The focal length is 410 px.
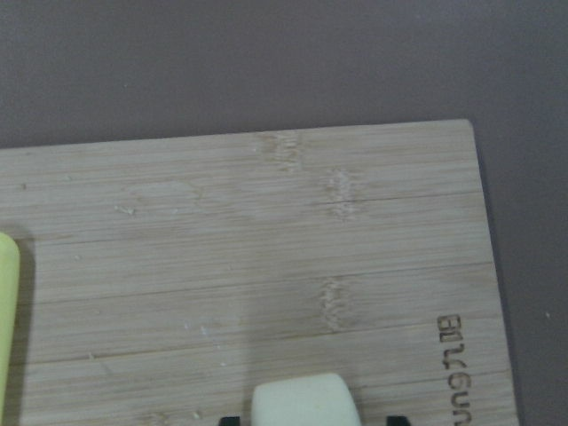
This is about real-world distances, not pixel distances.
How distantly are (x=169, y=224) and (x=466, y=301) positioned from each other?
127mm

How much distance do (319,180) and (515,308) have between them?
0.355ft

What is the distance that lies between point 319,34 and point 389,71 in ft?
0.127

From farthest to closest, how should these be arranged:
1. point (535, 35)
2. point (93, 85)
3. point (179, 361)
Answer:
point (535, 35)
point (93, 85)
point (179, 361)

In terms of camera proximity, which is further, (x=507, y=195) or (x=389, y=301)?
(x=507, y=195)

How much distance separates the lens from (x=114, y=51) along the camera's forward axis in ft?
0.631

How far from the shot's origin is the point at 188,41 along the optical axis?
7.72 inches

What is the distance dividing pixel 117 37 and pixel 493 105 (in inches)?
7.23

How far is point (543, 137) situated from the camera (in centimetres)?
20.3

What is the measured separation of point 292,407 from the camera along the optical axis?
139mm

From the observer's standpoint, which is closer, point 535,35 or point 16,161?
point 16,161

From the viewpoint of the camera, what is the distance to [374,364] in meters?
0.165

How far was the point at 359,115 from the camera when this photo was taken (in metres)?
0.197

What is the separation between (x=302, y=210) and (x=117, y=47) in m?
0.117

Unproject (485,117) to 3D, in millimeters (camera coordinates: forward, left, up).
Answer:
(202, -99, 48)

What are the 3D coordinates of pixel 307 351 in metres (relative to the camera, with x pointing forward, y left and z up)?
(0.165, -0.009, -0.054)

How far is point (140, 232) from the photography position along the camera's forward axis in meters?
0.167

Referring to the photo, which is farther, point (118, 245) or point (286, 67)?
point (286, 67)

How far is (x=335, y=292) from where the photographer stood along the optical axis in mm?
169

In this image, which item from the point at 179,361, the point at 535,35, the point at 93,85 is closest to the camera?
the point at 179,361

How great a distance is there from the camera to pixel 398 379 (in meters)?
0.165

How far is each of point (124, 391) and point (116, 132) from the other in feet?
0.360

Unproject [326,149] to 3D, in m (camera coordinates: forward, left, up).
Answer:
(0.177, -0.018, 0.028)
